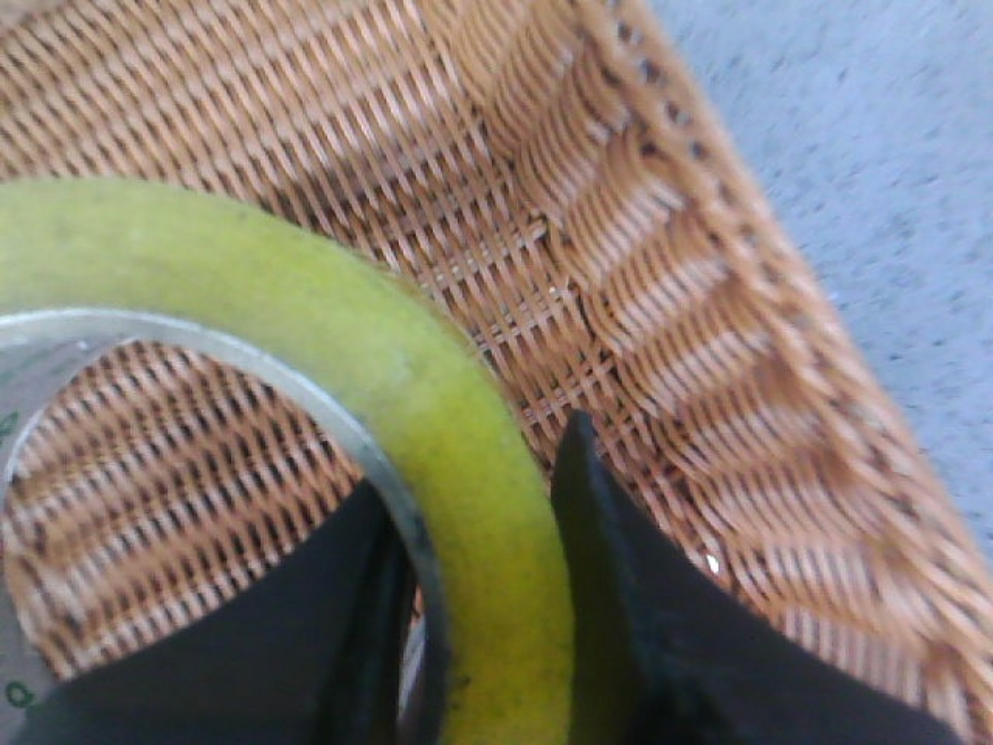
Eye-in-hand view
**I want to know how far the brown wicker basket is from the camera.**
21.0 cm.

